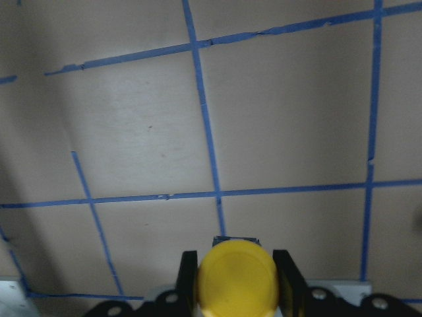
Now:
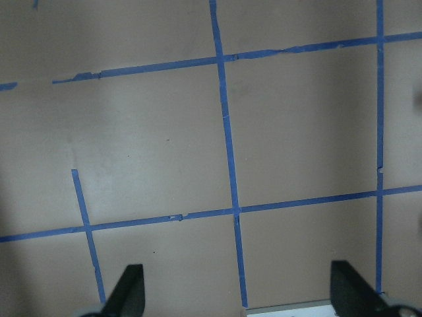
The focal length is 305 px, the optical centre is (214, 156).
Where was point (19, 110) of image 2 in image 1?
[21, 99]
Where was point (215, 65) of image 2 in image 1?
[190, 52]
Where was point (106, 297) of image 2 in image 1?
[112, 257]
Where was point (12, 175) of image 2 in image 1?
[25, 154]
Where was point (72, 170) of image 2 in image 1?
[71, 152]
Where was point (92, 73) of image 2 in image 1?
[77, 65]
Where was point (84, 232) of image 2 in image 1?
[87, 204]
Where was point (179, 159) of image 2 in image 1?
[162, 145]
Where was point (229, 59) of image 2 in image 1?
[204, 45]
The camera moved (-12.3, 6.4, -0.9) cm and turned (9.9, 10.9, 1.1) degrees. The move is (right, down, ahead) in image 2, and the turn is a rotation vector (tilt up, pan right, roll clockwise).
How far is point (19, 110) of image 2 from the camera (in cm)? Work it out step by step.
Match in image 1: (21, 99)
Lens distortion: small
With the camera's turn undone = (21, 99) rotated by (-9.9, -10.9, -1.1) degrees = (-69, 153)
Shift in x = -69 - 19 = -88 px
Pixels from centre = -69 - 214 = -283 px
Depth = (focal length * move right - pixels from centre * move ahead) / shift = (305 * (-12.3) - (-283) * (-0.9)) / (-88) = (-3751.5 - 254.7) / (-88) = -4006.2 / (-88) = 45.5 cm
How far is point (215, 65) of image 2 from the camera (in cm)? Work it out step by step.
Match in image 1: (190, 52)
Lens distortion: small
With the camera's turn undone = (190, 52) rotated by (-9.9, -10.9, -1.1) degrees = (131, 107)
Shift in x = 131 - 215 = -84 px
Pixels from centre = 131 - 214 = -83 px
Depth = (focal length * move right - pixels from centre * move ahead) / shift = (305 * (-12.3) - (-83) * (-0.9)) / (-84) = (-3751.5 - 74.7) / (-84) = -3826.2 / (-84) = 45.5 cm
